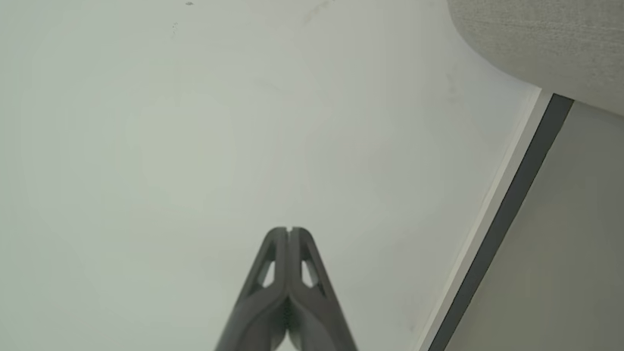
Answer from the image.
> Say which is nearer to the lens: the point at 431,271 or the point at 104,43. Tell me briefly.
The point at 104,43, by the look of it.
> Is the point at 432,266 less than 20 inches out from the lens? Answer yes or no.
No
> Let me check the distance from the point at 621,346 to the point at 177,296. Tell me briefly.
It's about 27.3 inches.
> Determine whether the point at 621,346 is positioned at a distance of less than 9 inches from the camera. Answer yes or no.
No
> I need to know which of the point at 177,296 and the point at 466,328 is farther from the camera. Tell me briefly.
The point at 466,328 is deeper.
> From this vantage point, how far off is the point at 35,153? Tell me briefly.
Depth: 21.2 inches.
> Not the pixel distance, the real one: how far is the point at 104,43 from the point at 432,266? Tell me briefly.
About 25.7 inches, straight-line.
